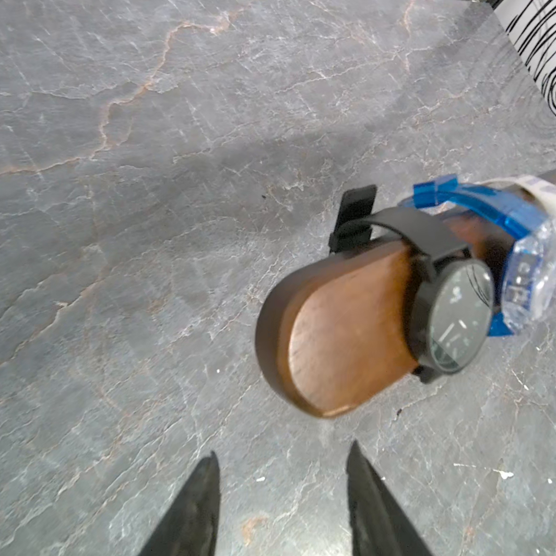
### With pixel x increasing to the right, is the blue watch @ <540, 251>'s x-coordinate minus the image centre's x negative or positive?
positive

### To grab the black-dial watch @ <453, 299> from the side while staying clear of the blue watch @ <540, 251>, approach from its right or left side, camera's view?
left

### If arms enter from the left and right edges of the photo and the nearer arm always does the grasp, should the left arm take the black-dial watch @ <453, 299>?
no

